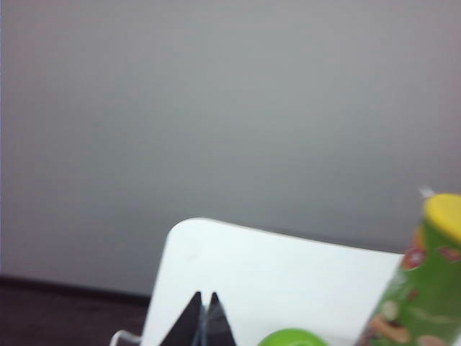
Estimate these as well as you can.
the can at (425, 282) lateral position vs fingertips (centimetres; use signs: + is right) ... +15
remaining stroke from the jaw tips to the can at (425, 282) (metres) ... 0.12
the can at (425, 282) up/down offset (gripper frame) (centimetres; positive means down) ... +12
